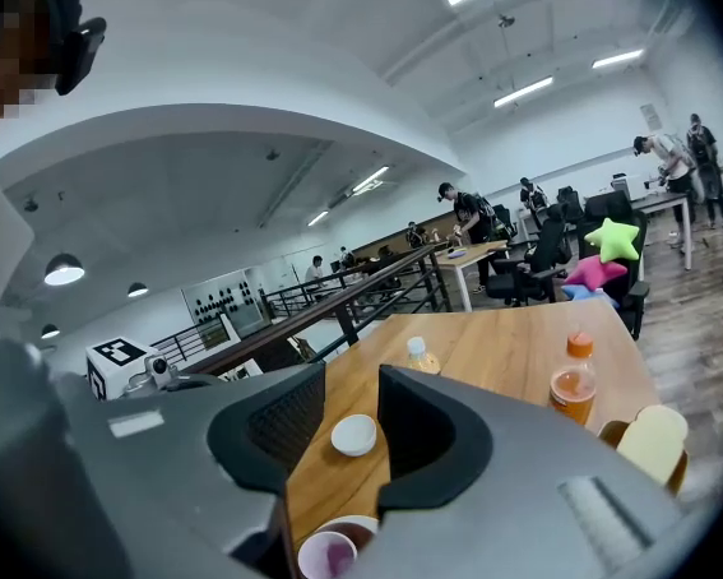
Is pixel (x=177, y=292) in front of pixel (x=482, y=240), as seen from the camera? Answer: no
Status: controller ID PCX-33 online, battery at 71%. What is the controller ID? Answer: The controller ID is PCX-33.
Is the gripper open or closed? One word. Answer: Open
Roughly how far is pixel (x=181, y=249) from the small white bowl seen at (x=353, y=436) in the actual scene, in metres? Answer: Measured in 3D, the distance from pixel (x=181, y=249) to the small white bowl seen at (x=353, y=436) is 6.79 meters.
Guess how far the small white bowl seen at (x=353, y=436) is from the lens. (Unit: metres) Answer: The camera is separated from the small white bowl seen at (x=353, y=436) by 0.38 meters.
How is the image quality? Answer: The image is somewhat soft, with wide-angle distortion and dark corners.
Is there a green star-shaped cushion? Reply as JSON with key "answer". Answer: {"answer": "yes"}
